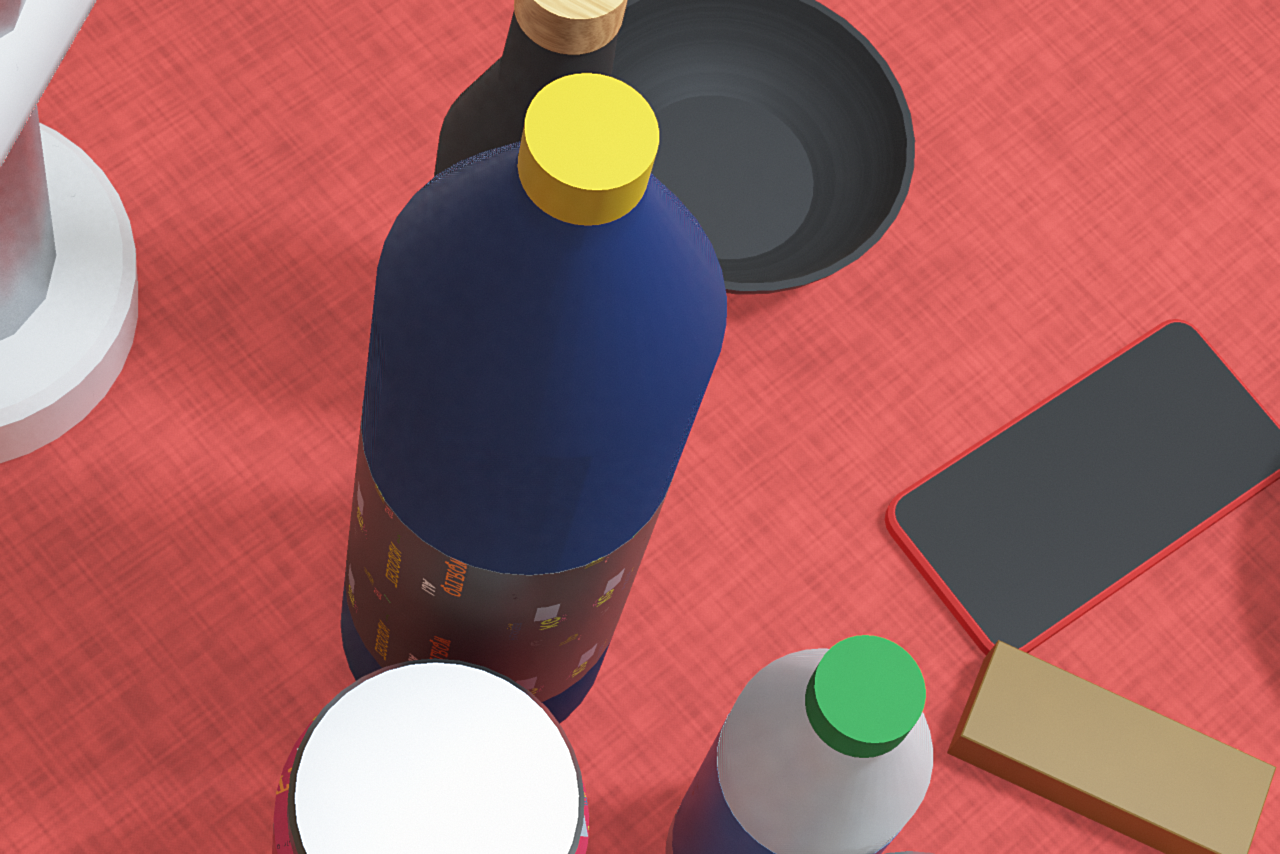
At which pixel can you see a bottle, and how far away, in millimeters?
(527, 397), 614 millimeters

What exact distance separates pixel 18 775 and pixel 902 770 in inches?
11.24

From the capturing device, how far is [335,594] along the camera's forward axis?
849 mm

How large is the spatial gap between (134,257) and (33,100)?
14.7 centimetres

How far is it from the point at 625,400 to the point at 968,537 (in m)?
0.289

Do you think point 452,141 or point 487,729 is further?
point 452,141

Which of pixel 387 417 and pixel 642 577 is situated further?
pixel 642 577

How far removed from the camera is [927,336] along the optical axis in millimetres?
921

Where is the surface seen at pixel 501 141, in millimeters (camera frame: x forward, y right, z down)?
(736, -39, -81)

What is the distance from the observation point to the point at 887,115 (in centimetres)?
92.3

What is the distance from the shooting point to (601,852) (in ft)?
2.706

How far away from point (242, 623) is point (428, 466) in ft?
0.684

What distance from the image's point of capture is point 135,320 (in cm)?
87.0

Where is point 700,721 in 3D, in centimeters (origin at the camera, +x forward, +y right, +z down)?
(84.8, 2.0, 9.7)

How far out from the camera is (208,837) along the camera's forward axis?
0.809 m

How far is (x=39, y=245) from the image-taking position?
0.810m

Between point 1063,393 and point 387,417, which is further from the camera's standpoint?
point 1063,393

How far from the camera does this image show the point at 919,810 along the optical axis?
0.846 m
